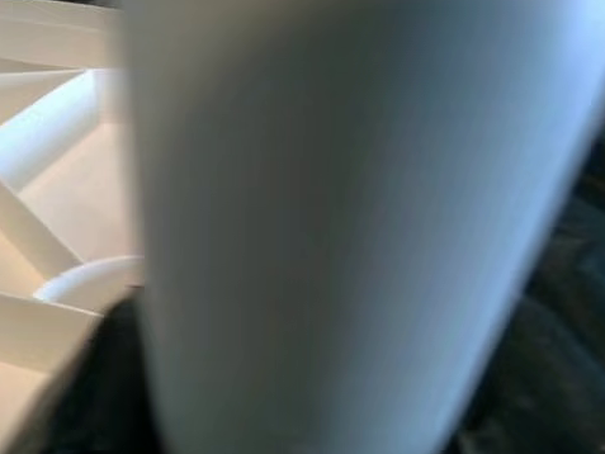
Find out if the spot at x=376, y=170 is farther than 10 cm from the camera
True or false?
false
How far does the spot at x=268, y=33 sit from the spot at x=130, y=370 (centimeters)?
4.3
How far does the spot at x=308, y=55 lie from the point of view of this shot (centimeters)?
5.1
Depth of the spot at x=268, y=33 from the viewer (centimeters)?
5.0
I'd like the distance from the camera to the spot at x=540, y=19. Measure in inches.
2.9
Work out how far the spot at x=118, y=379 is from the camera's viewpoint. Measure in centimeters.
6.1
